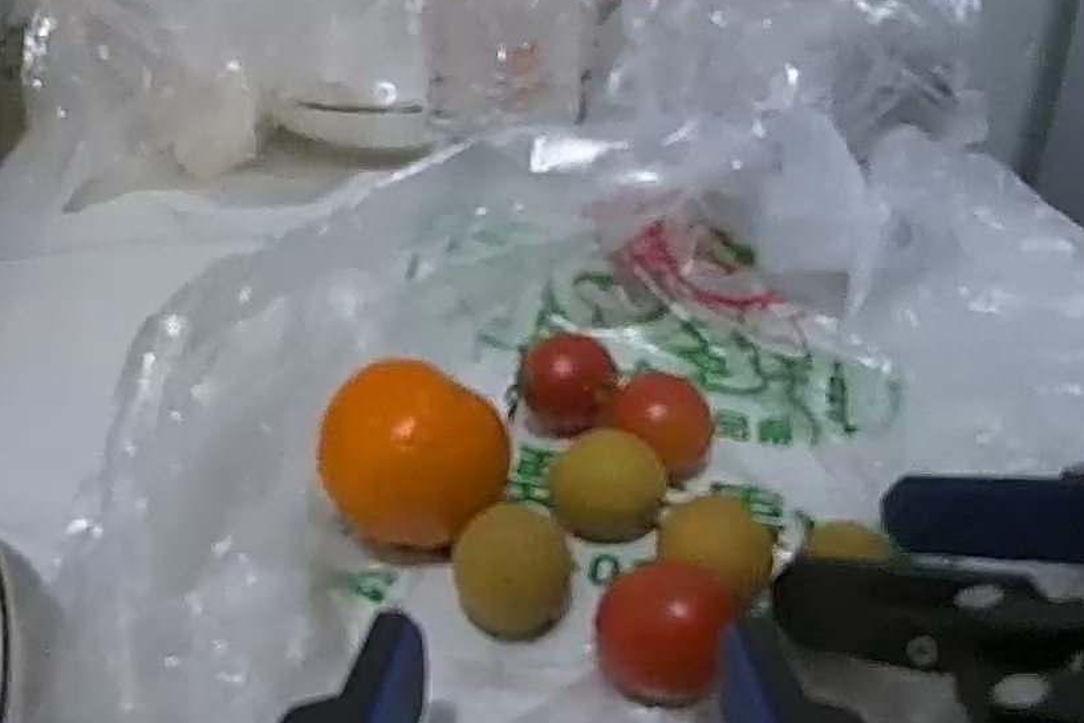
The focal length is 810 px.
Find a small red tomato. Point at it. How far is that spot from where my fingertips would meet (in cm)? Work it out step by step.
Where the fingertips would meet: at (561, 647), depth ≈ 13.1 cm
Small red tomato: at (662, 617), depth ≈ 15.0 cm
Ahead = object depth - fingertip depth = 15.0 - 13.1 = 1.9 cm
Right of the fingertips ≈ 1.9 cm
Down from the fingertips ≈ 0.0 cm
Distance = sqrt(ahead^2 + right^2 + down^2) = sqrt(1.9^2 + 1.9^2 + 0.0^2) = 2.7 cm
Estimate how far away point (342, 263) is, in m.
0.219
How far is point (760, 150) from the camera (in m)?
0.230
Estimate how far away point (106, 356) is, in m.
0.249
